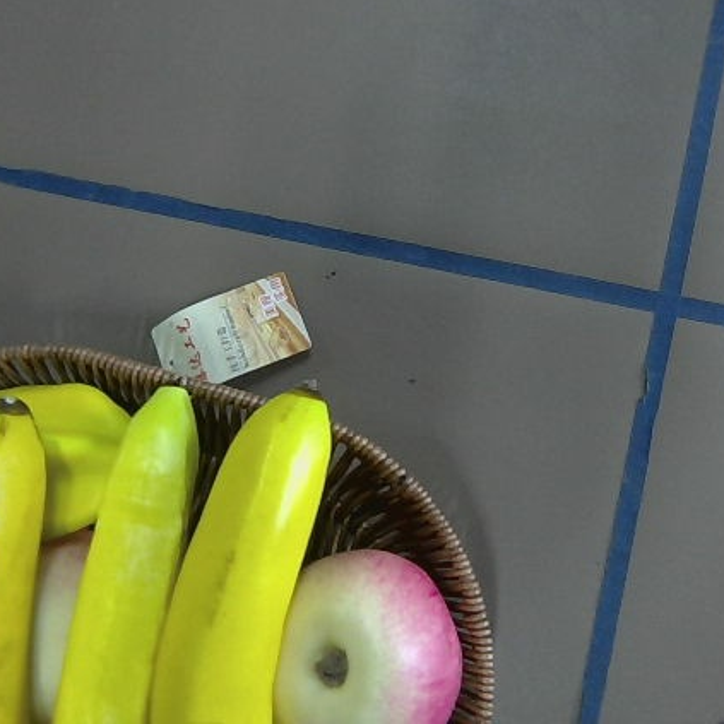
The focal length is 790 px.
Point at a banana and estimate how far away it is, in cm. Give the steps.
Location: (243, 557)
Endpoints: (188, 547), (299, 571)
Apparent size = sqrt((299 - 188)^2 + (571 - 547)^2) = 114 px
Physical size ≈ 4.1 cm
Distance from the camera = focal length * physical size / apparent size = 790 * 4.1 / 114 = 28.4 cm
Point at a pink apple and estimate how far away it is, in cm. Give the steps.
Location: (368, 651)
Endpoints: (284, 636), (456, 636)
Apparent size = 456 - 284 = 172 px
Physical size ≈ 6.5 cm
Distance from the camera = focal length * physical size / apparent size = 790 * 6.5 / 172 = 29.9 cm
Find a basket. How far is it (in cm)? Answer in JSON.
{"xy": [377, 505], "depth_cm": 34.6}
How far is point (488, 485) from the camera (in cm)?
36.9
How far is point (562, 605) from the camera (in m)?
0.36
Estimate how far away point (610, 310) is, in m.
0.37
